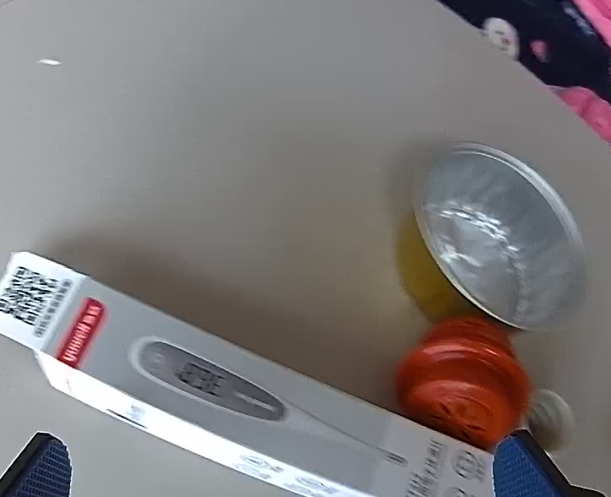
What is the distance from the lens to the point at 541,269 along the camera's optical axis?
0.212 meters

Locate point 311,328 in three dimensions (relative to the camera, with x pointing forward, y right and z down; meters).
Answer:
(0.181, 0.002, 0.028)

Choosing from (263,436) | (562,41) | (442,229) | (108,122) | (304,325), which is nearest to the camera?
(263,436)

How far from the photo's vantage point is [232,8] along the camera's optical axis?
0.885 ft

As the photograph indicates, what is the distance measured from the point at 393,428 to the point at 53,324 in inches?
3.91

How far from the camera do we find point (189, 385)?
0.130 m

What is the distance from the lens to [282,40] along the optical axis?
26.5 centimetres

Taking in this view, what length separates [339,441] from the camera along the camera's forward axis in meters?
0.135

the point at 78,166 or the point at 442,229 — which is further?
the point at 442,229

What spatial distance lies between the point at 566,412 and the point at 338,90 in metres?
0.182

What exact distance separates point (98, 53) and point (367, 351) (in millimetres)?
181

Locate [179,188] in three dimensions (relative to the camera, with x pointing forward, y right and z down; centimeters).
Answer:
(19.5, -4.8, -2.3)

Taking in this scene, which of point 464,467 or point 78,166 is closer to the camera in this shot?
point 464,467

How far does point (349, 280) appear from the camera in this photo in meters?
0.197

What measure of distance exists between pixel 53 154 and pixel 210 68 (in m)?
0.088

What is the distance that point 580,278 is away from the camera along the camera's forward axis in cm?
19.4

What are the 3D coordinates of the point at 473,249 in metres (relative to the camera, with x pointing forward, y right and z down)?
(0.224, 0.075, 0.000)

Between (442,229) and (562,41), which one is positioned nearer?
(442,229)

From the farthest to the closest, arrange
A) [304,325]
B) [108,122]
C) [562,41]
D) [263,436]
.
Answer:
[562,41], [108,122], [304,325], [263,436]

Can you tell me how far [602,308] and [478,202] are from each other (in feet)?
0.299

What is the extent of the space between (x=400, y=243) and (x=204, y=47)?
0.137 metres

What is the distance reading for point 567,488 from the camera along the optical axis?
79 mm

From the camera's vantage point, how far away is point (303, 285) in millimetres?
190
